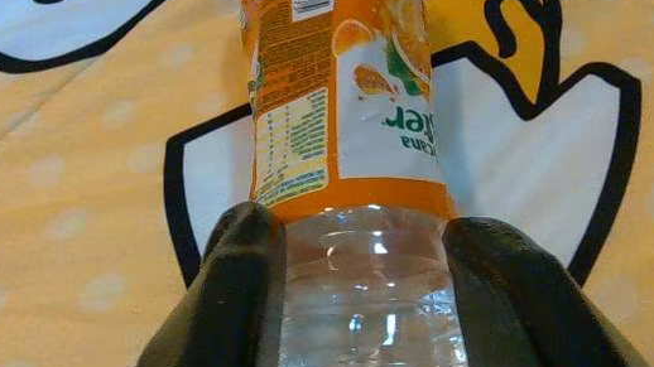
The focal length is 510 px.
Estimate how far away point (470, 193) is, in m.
0.130
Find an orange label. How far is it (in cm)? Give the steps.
Position in the image: (335, 38)
Edge pixels: (249, 72), (430, 62)
Size in the image = √((430 − 249)² + (72 − 62)²) = 181 px
Physical size ≈ 5.0 cm
Depth = focal length × physical size ÷ size in the image = 510 × 5.0 ÷ 181 = 14.1 cm
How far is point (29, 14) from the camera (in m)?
0.192
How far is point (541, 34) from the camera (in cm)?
16.0
